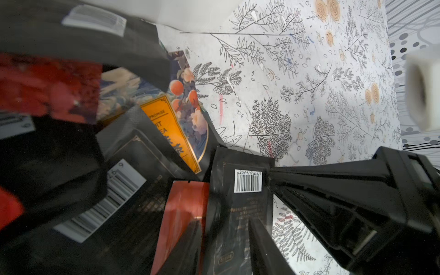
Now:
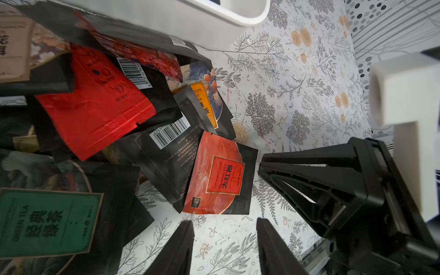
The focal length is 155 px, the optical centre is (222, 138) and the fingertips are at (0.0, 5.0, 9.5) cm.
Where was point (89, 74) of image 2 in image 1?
out of view
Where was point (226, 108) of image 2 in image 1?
[213, 134]
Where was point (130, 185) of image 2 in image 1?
out of view
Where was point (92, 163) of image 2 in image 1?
out of view
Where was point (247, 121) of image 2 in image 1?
[251, 145]
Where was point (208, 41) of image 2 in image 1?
[180, 16]
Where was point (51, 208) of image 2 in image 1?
out of view
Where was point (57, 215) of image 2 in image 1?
out of view
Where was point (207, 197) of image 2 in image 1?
out of view
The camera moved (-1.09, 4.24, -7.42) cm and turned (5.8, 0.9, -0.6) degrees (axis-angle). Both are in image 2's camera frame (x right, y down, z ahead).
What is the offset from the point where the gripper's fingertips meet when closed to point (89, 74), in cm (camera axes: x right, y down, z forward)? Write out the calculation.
Same point in image 1: out of view, so can't triangulate
Depth: about 10.4 cm
Right of the camera: about -8.9 cm
Down from the camera: about -4.1 cm
Offset = (right, down, depth) - fingertips = (-8.9, -4.1, 10.4) - (0.0, 5.0, 9.5) = (-8.9, -9.1, 0.9) cm
Between the fingers? no
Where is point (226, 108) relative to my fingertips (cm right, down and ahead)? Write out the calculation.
Same point in image 1: (213, 134)
Lens distortion: small
Corrected for the turn = (213, 134) rotated by (-5.8, -0.9, 0.6) degrees = (210, 150)
Shift in y = 150 - 108 = 42 px
Pixels from centre = 150 - 138 = 12 px
Depth = (focal length * move down - pixels from centre * move ahead) / shift = (155 * 4.24 - 12 * (-7.42)) / 42 = (657.2 - (-89.04)) / 42 = 746.24 / 42 = 17.8 cm
Right of the camera: about 0.4 cm
Down from the camera: about -3.3 cm
Offset = (right, down, depth) - fingertips = (0.4, -3.3, 17.8) - (0.0, 5.0, 9.5) = (0.4, -8.3, 8.3) cm
Between the fingers? no
